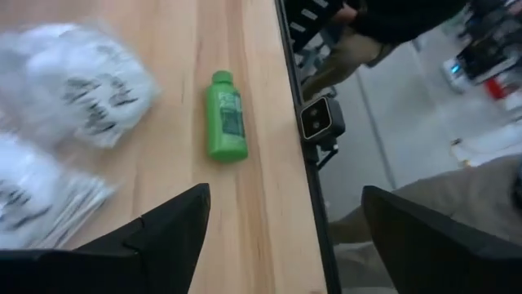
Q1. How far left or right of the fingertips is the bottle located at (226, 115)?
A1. Left by 4.6 cm.

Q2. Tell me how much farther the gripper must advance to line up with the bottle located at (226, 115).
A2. 15.1 cm.

